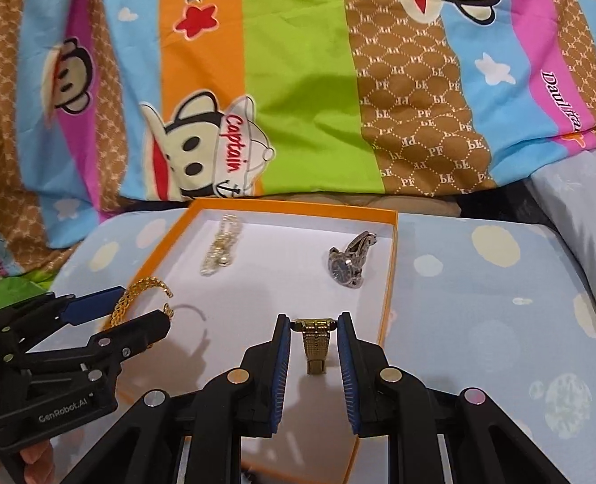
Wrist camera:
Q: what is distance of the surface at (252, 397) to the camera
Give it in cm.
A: It's roughly 6.9 cm from the lens.
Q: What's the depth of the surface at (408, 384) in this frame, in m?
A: The camera is 0.066 m from the surface at (408, 384).
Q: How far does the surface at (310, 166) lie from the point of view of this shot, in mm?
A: Roughly 349 mm from the viewpoint.
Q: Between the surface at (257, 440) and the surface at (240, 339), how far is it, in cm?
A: ~7.6 cm
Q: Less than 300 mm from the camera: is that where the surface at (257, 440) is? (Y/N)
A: Y
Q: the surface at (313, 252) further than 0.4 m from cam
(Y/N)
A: N
